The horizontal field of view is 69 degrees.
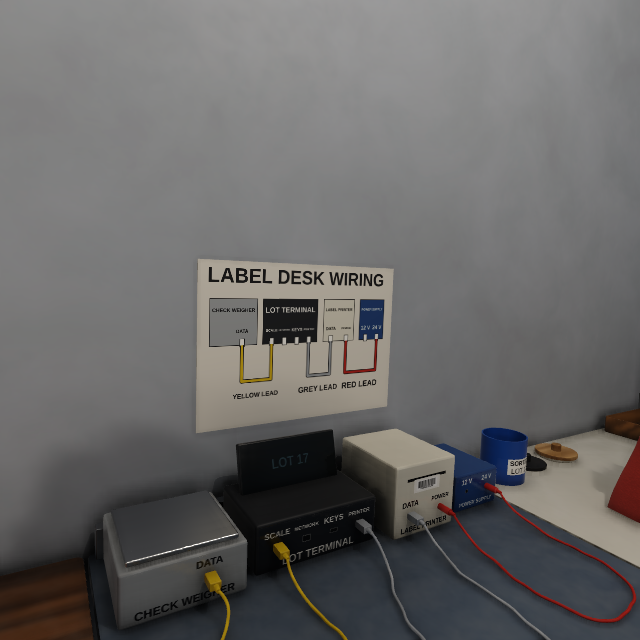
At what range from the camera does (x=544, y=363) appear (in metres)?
1.294

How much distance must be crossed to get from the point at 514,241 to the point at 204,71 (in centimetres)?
83.3

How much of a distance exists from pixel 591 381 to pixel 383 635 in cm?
115.1

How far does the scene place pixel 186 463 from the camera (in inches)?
31.51

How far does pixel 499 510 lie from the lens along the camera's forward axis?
0.914 meters

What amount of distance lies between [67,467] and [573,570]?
0.803m

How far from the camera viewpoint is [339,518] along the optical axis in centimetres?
75.3

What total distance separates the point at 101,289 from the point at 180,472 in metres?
0.335

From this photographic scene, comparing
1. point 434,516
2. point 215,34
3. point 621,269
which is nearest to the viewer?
point 215,34

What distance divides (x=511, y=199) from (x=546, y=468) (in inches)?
26.32

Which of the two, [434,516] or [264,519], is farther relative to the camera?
[434,516]

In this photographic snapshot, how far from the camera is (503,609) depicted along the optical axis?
636mm

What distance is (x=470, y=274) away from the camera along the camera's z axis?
43.74 inches

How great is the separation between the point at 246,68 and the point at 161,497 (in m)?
0.743

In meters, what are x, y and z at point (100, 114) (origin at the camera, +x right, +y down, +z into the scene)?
(-0.324, -0.304, 0.684)

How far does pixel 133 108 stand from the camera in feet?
2.315

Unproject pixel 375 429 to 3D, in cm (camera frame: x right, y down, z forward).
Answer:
(12.1, 23.8, 100.7)

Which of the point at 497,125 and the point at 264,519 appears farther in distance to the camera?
the point at 497,125

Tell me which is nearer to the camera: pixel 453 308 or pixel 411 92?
pixel 411 92

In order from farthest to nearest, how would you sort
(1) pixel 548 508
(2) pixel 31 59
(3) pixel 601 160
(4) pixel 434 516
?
1. (3) pixel 601 160
2. (1) pixel 548 508
3. (4) pixel 434 516
4. (2) pixel 31 59

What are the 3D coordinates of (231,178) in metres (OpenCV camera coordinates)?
(-0.152, -0.243, 0.793)

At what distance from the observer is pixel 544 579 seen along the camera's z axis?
27.71 inches

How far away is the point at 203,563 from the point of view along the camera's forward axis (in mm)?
619
